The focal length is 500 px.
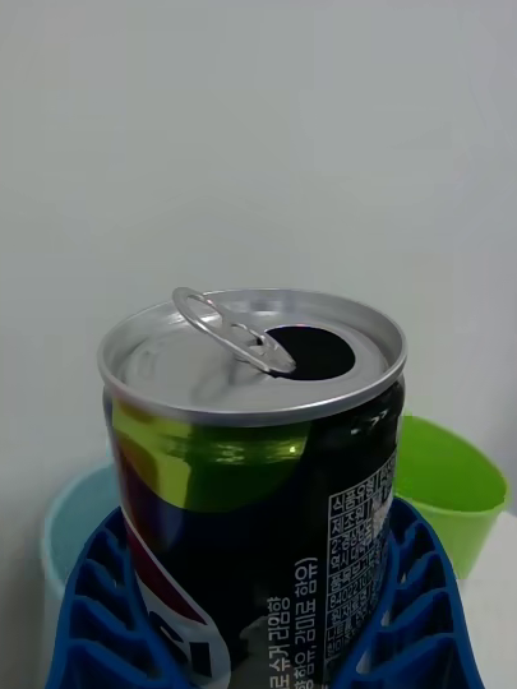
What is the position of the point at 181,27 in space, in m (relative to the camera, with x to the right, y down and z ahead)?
(-0.041, -0.171, 0.267)

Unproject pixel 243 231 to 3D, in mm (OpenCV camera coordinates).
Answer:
(-10, -78, 344)

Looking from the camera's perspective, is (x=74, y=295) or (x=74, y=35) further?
(x=74, y=295)

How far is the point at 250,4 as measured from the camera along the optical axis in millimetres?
284

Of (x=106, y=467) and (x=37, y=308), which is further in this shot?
(x=106, y=467)

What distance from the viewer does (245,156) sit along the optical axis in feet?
1.05

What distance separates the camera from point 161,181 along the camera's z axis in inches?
11.58

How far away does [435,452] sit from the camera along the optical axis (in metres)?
0.51

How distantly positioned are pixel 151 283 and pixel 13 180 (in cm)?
9.8

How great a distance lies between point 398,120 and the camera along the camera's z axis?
0.39 metres

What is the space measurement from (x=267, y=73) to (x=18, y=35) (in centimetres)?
14.3

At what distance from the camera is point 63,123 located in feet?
0.82

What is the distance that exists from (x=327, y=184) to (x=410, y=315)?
0.652ft

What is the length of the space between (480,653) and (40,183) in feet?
2.00

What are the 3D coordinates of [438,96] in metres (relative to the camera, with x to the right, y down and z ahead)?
(0.150, -0.207, 0.409)

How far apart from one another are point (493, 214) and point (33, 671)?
60.1cm

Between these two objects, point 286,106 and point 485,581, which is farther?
point 485,581

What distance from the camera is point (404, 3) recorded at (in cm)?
34.9

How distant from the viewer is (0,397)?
0.29 metres

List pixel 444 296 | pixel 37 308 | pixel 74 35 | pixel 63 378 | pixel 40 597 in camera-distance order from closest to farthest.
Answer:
1. pixel 74 35
2. pixel 37 308
3. pixel 63 378
4. pixel 40 597
5. pixel 444 296

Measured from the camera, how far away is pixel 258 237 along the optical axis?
1.161 ft

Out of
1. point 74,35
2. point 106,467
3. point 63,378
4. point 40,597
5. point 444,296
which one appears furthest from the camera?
point 444,296

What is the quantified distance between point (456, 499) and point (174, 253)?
0.36 m
